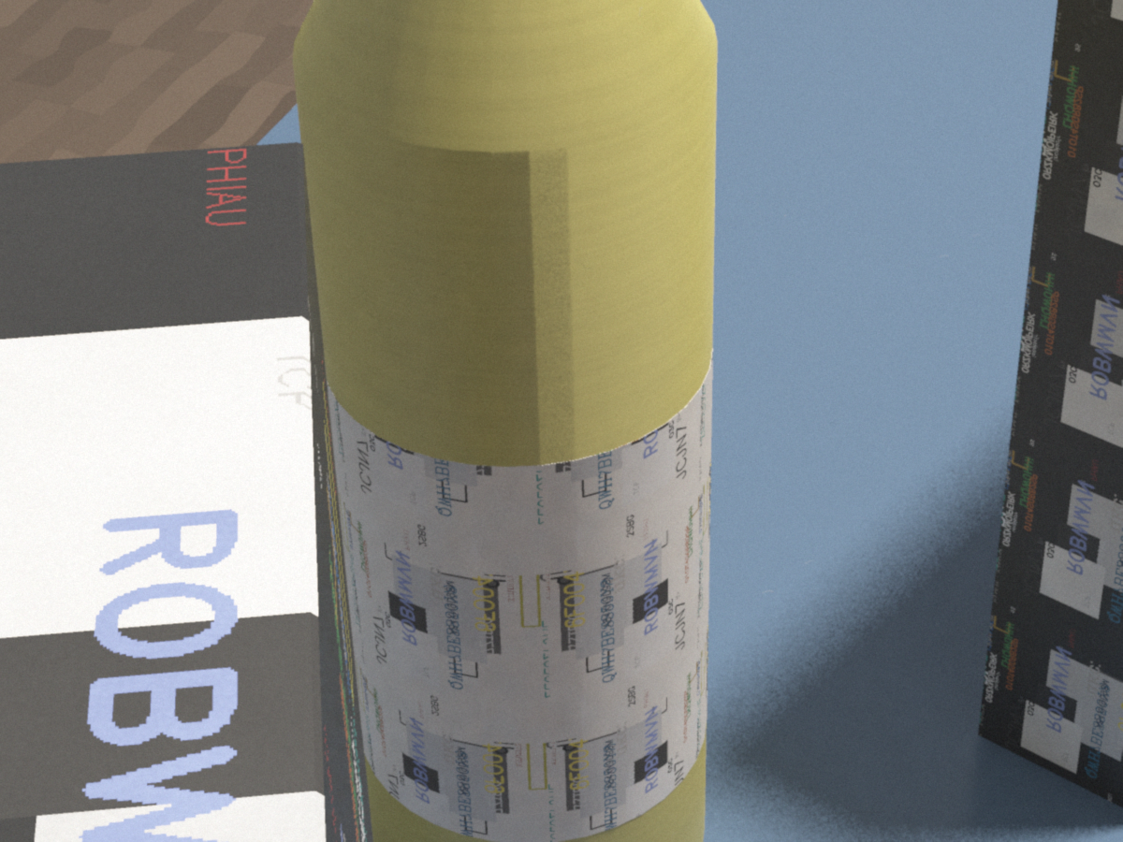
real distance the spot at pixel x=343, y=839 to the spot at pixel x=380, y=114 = 0.216 metres
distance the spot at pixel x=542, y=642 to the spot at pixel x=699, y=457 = 0.054 metres
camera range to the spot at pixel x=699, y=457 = 0.553 metres
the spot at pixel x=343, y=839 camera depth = 0.294 metres
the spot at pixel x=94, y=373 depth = 0.306 metres
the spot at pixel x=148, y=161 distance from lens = 0.347 metres
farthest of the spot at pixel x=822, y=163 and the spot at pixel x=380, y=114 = the spot at pixel x=822, y=163
